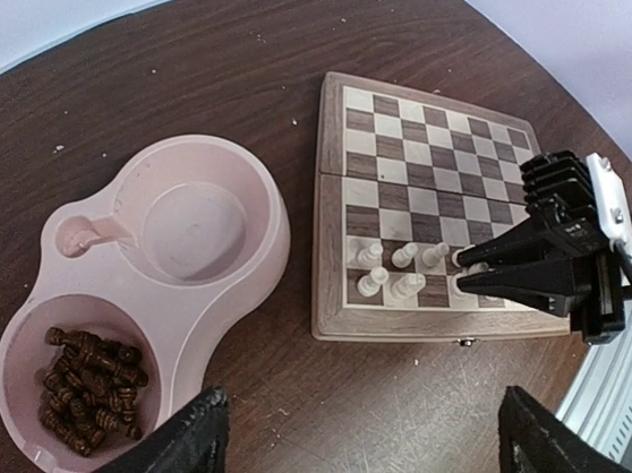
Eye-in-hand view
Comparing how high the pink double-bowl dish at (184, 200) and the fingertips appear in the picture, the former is higher.
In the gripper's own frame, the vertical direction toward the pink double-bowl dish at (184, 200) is down.
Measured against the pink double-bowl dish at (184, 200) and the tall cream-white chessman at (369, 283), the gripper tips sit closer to the tall cream-white chessman.
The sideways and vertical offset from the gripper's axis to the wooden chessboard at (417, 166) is 5 cm right and 3 cm down.
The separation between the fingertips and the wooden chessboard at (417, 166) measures 31 cm.
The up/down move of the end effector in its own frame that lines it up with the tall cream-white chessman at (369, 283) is 9 cm down.
